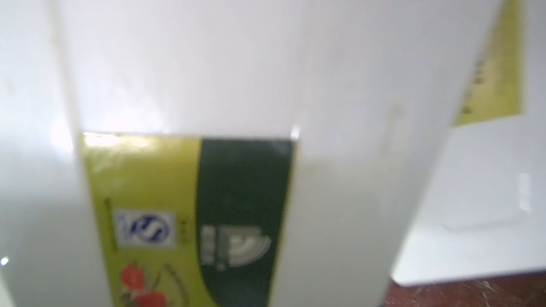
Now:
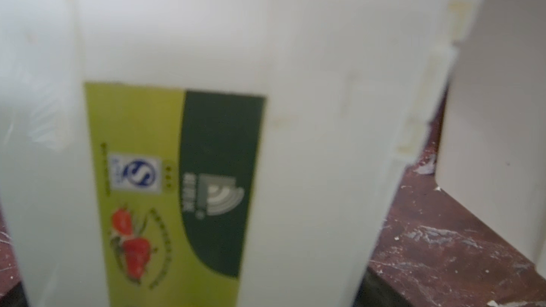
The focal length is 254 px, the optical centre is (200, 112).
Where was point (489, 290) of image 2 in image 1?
[408, 297]
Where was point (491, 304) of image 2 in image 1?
out of view
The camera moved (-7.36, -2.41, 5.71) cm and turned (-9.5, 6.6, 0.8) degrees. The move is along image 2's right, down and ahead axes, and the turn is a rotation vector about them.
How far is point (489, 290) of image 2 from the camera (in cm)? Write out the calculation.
Match in image 1: (408, 297)
Lens distortion: small, but non-square pixels can throw off triangulation
Estimated depth ≈ 19.7 cm
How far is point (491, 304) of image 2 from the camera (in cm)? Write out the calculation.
Match in image 1: out of view, so can't triangulate
Estimated depth ≈ 20.3 cm
